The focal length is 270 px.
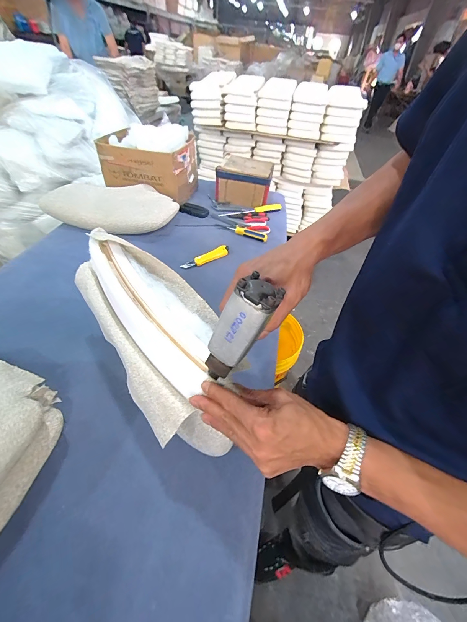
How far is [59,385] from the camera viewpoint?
50.3cm

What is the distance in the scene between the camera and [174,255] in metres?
0.82

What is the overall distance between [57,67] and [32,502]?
2.04m

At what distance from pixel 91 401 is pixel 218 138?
1.99m

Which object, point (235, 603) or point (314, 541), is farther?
point (314, 541)

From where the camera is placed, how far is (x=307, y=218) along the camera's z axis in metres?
2.24

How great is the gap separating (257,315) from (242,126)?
2001mm

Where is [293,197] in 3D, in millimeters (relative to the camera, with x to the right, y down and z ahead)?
(470, -894, 2117)

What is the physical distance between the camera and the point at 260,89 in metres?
1.70

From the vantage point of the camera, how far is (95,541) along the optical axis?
1.186 feet

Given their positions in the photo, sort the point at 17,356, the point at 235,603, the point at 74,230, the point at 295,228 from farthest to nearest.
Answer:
the point at 295,228, the point at 74,230, the point at 17,356, the point at 235,603

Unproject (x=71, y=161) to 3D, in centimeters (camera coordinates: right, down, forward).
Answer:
(-85.8, -79.5, 143.0)

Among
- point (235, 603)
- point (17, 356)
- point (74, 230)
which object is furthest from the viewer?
point (74, 230)

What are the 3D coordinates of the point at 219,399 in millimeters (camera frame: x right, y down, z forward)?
(-15, 97, 293)

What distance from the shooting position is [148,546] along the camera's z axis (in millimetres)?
365

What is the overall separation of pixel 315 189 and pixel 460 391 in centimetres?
215.7

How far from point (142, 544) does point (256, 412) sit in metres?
0.28

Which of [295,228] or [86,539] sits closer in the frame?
[86,539]

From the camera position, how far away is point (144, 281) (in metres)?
0.42

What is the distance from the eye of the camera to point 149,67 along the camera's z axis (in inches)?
83.34

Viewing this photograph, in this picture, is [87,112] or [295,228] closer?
[87,112]

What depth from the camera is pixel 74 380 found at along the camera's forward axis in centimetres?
51.5

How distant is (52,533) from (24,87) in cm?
198.2
